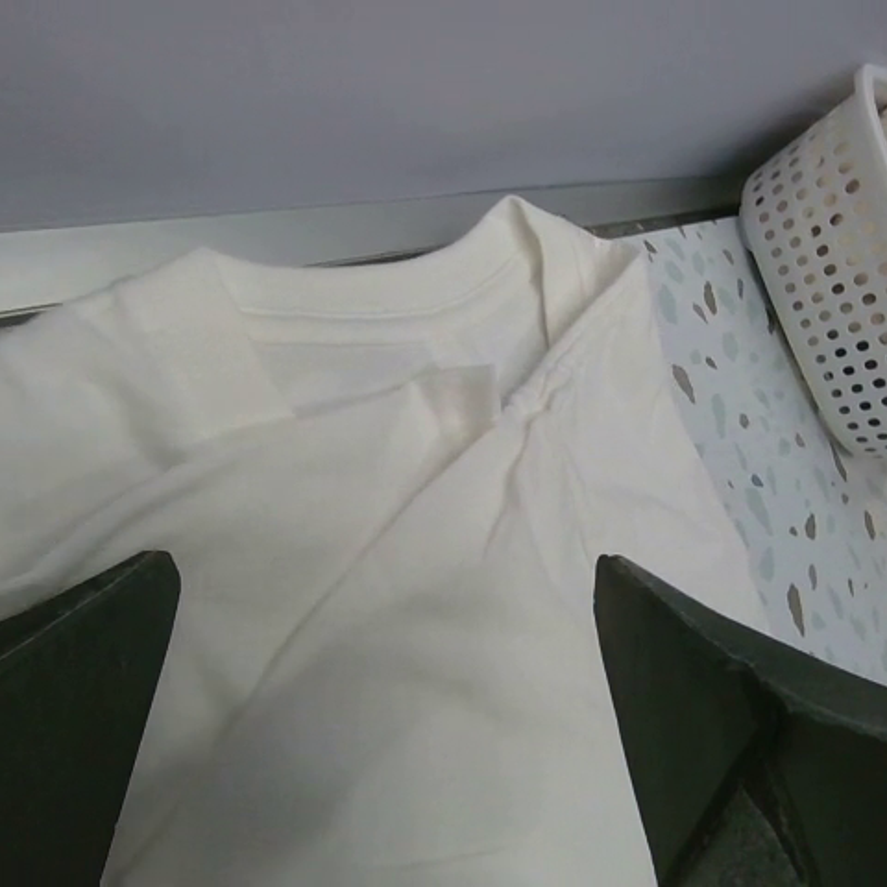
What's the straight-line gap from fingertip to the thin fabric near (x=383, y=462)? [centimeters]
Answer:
6.1
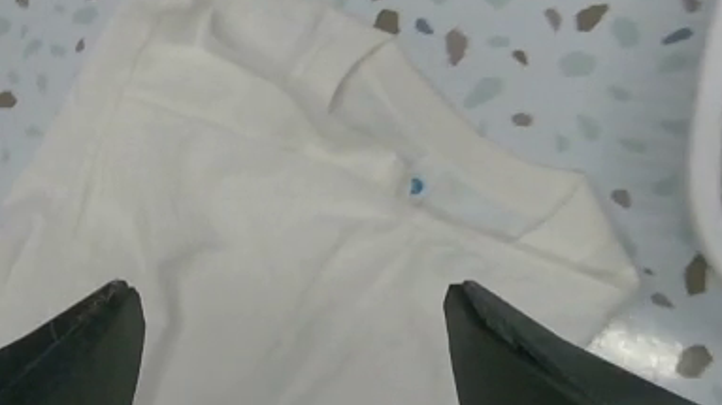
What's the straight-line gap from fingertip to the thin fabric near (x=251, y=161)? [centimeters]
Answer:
27.7
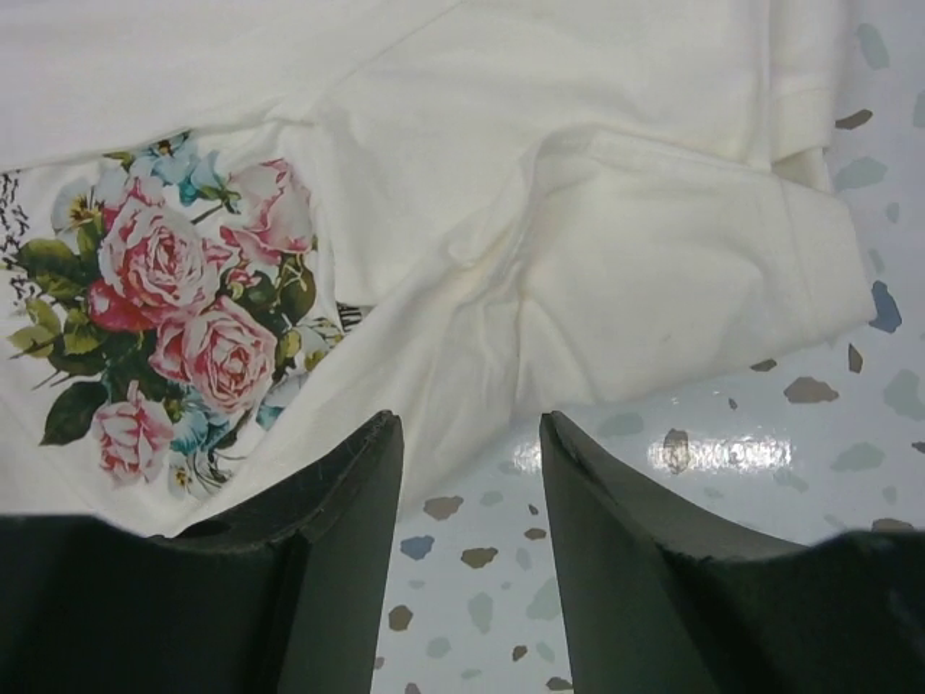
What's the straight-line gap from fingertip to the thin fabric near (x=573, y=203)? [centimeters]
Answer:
14.1
